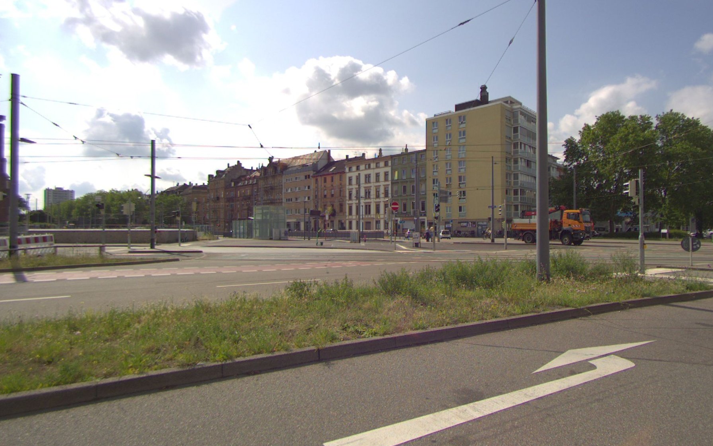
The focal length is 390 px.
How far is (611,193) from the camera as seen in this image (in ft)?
202

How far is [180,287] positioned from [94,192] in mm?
20479

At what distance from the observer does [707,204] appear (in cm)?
6207

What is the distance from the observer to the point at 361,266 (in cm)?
1438

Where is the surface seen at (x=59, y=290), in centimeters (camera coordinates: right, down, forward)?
(-658, 144, 872)

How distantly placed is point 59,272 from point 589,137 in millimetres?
71823

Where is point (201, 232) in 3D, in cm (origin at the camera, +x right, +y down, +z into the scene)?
(-2227, 130, 5650)

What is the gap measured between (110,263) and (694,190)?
75855mm

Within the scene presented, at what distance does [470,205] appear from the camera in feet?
234

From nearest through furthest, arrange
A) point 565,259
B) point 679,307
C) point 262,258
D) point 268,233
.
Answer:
point 679,307, point 565,259, point 262,258, point 268,233

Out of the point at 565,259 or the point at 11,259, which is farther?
the point at 11,259

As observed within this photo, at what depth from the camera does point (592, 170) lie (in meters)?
63.9

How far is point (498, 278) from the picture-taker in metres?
8.79

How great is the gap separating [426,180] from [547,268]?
69243mm

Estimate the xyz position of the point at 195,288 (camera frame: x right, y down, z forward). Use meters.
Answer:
(-3.73, 1.46, 9.11)

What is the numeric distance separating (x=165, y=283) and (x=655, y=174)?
71498 millimetres

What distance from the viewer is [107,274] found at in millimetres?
11306

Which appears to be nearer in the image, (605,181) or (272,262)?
(272,262)

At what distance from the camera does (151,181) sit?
26.7 metres

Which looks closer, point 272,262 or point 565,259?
point 565,259

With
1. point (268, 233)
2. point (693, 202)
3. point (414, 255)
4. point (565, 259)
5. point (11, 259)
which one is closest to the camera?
point (565, 259)

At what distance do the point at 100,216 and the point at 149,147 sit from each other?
5341mm

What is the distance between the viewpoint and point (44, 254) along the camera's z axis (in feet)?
49.0
